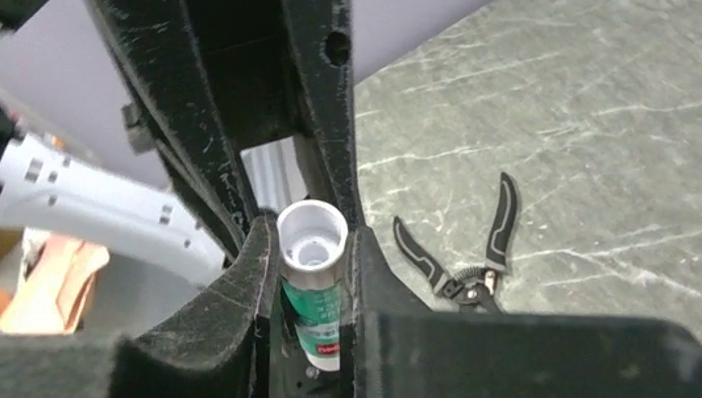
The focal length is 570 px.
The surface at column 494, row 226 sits 55.4 cm from the camera.
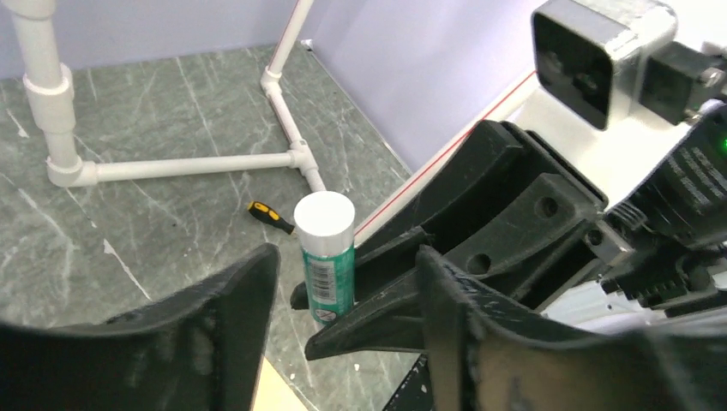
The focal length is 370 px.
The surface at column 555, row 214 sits 12.9 cm from the camera.
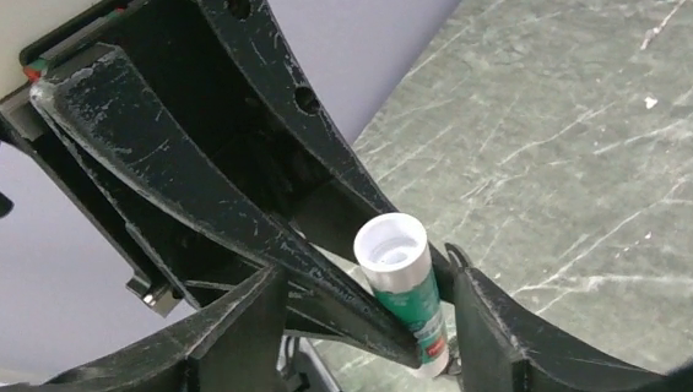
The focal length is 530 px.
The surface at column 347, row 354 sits 61.0 cm from the camera.
